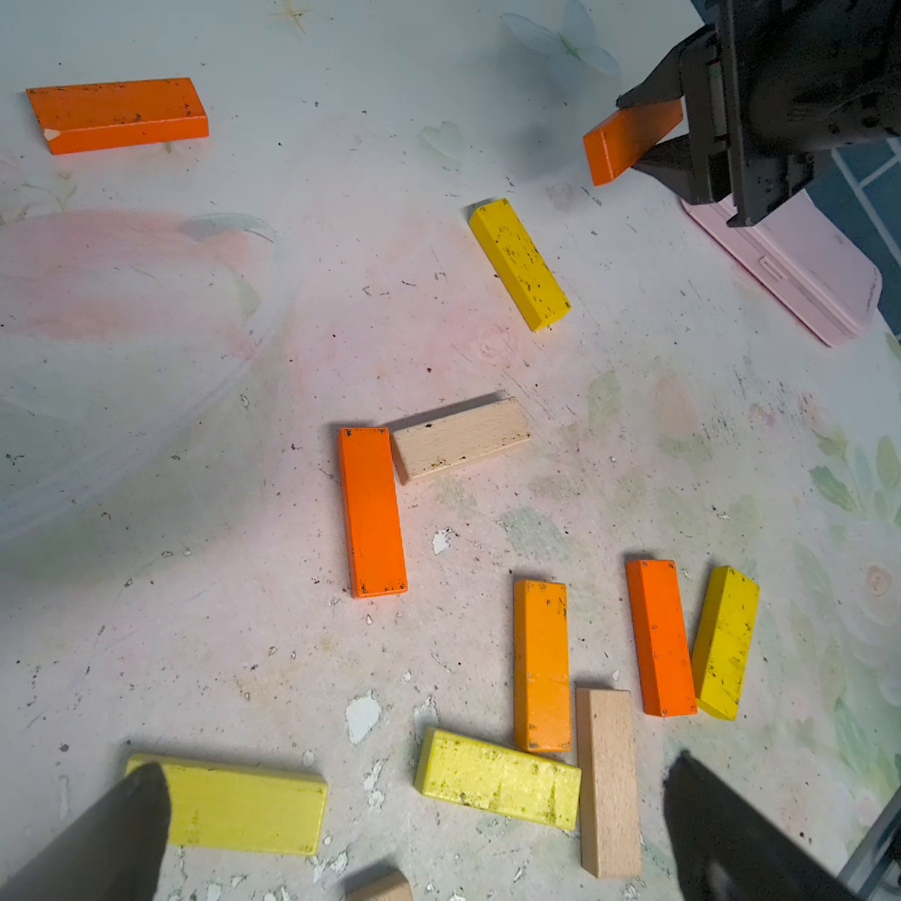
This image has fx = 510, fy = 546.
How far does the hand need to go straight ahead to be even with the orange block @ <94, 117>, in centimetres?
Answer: 27.6 cm.
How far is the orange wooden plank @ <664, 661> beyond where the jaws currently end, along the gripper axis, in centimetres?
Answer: 16.7 cm.
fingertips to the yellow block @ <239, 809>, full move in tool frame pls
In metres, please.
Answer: Left 0.080 m, down 0.138 m and forward 0.077 m.
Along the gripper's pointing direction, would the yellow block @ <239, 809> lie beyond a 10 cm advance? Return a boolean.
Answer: False
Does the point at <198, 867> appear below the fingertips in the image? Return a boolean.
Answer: True.
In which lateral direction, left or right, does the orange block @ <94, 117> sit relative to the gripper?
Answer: Left.
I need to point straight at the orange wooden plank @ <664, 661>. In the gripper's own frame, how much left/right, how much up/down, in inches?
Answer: Right 6.0 in and down 5.8 in.
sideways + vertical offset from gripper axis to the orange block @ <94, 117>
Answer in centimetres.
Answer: Left 18.1 cm and up 12.8 cm.
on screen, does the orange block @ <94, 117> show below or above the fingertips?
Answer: Above.
